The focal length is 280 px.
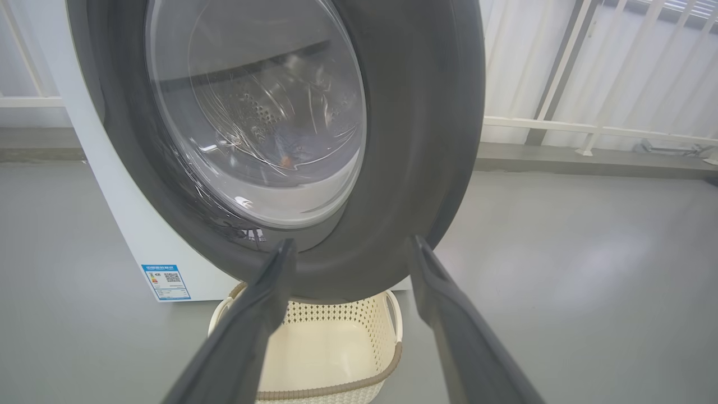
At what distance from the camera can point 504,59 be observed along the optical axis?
1197 mm

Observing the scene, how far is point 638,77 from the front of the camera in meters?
1.266

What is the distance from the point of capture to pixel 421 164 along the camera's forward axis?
0.207 metres

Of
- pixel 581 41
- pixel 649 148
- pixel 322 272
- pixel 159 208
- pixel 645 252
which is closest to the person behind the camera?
pixel 322 272

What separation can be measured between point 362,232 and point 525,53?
136.2cm

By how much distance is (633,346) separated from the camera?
56.5cm

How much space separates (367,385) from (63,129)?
1364 mm

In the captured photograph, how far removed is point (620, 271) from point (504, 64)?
93.2cm

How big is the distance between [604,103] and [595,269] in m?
1.041

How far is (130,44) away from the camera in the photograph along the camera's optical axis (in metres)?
0.299

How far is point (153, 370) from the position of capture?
467mm

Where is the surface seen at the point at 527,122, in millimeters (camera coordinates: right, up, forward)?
(818, 366, 1325)

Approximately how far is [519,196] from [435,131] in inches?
43.37

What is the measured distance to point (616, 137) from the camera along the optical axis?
144.8cm

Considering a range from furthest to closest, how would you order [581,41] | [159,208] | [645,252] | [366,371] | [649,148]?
[649,148] > [581,41] > [645,252] > [366,371] > [159,208]

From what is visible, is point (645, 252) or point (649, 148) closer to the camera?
point (645, 252)

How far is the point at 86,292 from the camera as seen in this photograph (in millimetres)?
574

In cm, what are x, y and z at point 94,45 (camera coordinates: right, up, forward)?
(-28.8, 16.4, 27.5)

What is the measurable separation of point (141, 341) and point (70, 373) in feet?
0.377

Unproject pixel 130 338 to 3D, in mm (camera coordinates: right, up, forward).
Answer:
(-450, -277, 510)

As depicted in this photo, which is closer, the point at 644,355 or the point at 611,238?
the point at 644,355

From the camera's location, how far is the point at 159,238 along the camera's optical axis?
1.524ft

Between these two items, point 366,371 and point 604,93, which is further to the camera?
point 604,93
